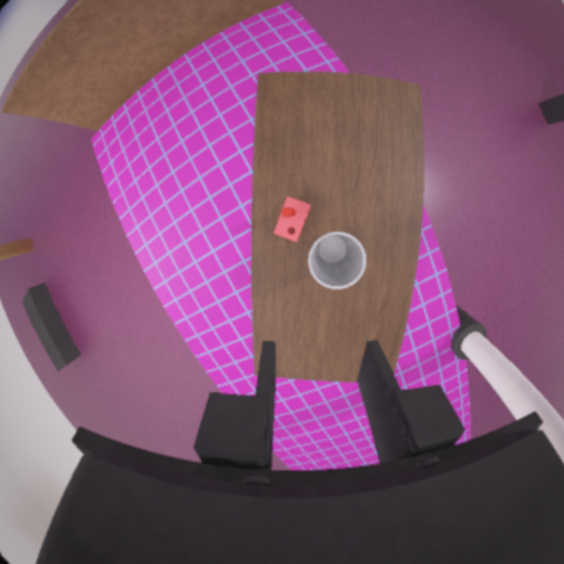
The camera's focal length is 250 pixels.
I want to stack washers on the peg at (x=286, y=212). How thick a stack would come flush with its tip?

6.6 cm

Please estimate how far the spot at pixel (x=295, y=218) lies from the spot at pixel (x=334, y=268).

10.3 cm

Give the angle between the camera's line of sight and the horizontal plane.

72°

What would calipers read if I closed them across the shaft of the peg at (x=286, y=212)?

1.5 cm

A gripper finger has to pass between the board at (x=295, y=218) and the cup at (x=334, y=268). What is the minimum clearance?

3.4 cm

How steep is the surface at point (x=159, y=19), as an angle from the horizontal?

90°

